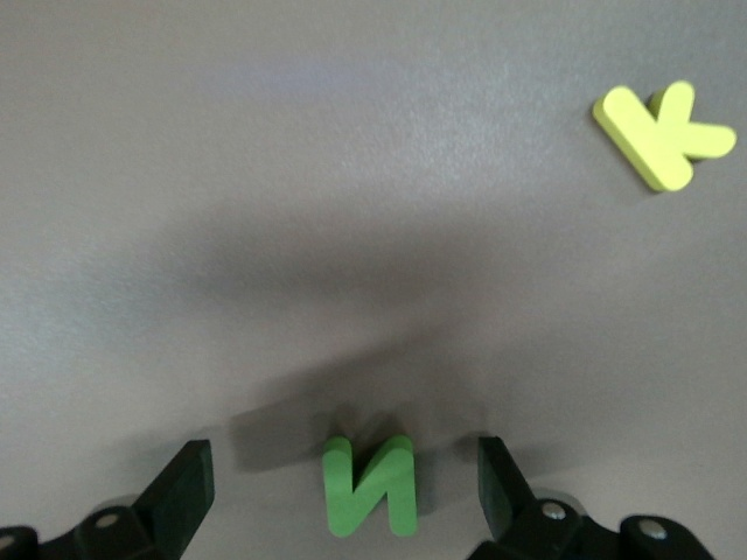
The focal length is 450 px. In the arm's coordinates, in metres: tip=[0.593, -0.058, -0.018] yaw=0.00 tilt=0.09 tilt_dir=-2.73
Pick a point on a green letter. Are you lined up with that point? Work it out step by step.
Green letter: at (390, 471)
Going straight down, the gripper lands at: (346, 446)
Offset right in the picture: about 0.017 m
Offset up in the picture: about 0.002 m
Picture right, in the arm's axes = (cos(yaw), sin(yaw)) = (cos(0.00), sin(0.00)) = (1.000, 0.000)
Picture up, in the arm's axes = (-sin(yaw), cos(yaw)) = (0.000, 1.000)
Move = offset right * picture right + offset up * picture up = 0.017 * (1.000, 0.000) + 0.002 * (0.000, 1.000) = (0.017, 0.002) m
New position = tip + move = (0.593, -0.058) + (0.017, 0.002) = (0.610, -0.056) m
Distance to move = sqrt(0.017^2 + 0.002^2) = 0.017 m
Lined up (within 0.02 m)? 0.017 < 0.02, so yes
